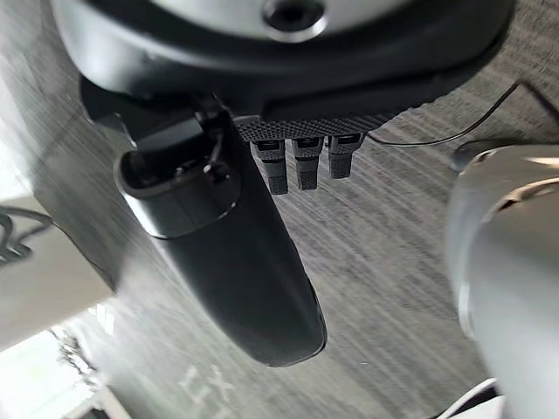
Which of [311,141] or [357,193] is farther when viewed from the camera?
[357,193]

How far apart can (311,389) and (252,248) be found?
97.4cm

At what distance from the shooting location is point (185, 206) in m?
0.062

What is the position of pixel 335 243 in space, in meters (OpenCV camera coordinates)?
(0.146, 0.063, 0.674)

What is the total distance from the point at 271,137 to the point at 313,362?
895 mm

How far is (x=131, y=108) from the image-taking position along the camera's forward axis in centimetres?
6.1

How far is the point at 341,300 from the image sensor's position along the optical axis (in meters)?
0.714

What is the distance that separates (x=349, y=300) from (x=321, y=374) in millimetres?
301

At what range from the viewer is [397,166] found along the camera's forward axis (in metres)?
0.565

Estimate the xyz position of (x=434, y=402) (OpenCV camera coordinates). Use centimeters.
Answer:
(38.9, 46.0, 65.7)

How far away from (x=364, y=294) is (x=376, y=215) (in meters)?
0.211

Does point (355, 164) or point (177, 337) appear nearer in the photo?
point (355, 164)

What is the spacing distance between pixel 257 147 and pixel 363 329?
0.684 m

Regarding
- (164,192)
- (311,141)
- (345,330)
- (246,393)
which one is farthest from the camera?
(246,393)

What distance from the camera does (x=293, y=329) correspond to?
87 millimetres

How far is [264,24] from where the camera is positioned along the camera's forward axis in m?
0.048

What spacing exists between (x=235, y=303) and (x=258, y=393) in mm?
1172

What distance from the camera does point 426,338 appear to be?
2.087 feet

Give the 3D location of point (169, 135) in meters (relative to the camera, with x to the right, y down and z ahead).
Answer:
(-0.026, -0.020, 0.063)

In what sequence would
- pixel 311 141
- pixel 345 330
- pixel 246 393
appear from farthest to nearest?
pixel 246 393 → pixel 345 330 → pixel 311 141

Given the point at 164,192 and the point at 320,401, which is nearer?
the point at 164,192

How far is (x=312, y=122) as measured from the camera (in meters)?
0.086

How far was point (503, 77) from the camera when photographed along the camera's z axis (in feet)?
1.521
